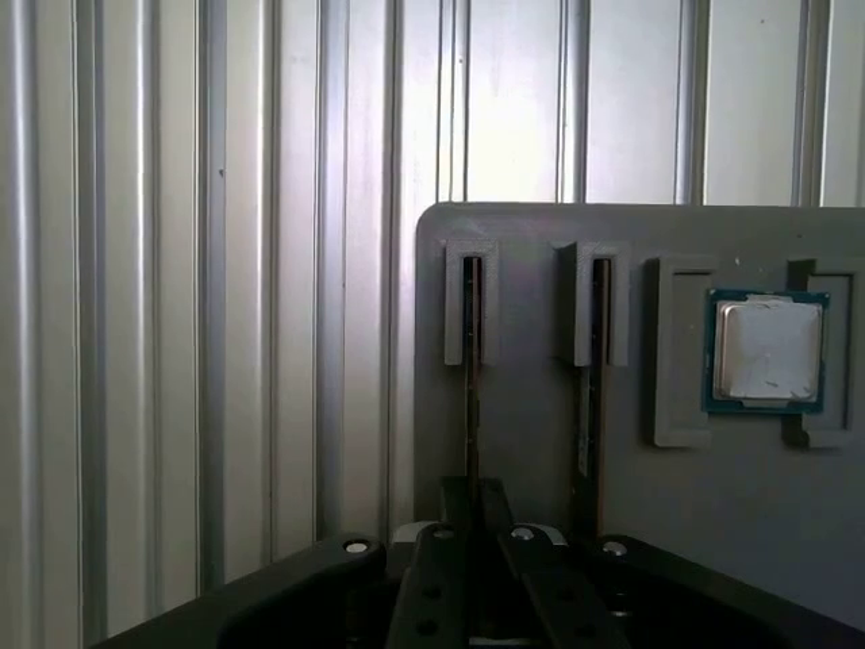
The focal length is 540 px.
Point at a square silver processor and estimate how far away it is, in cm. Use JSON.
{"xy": [771, 334], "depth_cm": 15.6}
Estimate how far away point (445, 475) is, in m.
0.171
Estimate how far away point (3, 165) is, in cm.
17.3
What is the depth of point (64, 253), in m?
0.174
